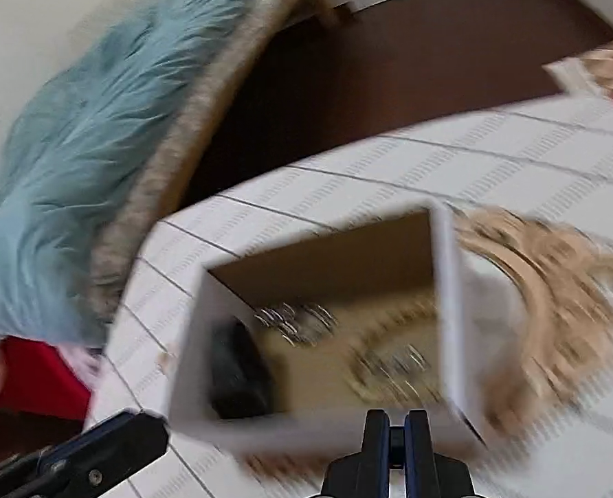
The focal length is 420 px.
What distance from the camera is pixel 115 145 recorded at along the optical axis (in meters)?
0.673

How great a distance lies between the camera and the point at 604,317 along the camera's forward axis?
198 mm

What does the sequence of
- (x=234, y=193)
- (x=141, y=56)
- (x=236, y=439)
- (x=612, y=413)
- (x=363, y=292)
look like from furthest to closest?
(x=141, y=56) → (x=234, y=193) → (x=363, y=292) → (x=236, y=439) → (x=612, y=413)

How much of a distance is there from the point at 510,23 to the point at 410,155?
1446mm

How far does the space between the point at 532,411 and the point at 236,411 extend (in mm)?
178

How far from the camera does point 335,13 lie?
2.167 metres

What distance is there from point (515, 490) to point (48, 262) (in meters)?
0.586

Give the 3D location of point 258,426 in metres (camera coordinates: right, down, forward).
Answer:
(-0.026, 0.085, 0.194)

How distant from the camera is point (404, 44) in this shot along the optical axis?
5.188ft

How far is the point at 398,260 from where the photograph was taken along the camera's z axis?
0.861 feet

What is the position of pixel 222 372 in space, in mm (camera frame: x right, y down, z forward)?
(-55, 75, 256)

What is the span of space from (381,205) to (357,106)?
115.4cm

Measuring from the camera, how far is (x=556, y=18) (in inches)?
49.47

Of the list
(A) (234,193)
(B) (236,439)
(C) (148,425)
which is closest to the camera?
(C) (148,425)

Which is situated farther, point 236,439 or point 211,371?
point 211,371

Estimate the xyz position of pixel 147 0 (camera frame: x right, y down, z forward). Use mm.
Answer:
(-885, -1299, 1822)

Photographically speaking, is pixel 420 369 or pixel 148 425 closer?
pixel 148 425

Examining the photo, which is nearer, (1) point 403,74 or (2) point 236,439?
(2) point 236,439

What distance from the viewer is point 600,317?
199mm

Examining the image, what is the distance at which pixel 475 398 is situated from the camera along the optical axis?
189 millimetres

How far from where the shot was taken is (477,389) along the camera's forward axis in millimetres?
201

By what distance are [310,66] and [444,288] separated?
1881 mm

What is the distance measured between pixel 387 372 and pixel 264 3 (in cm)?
144.0
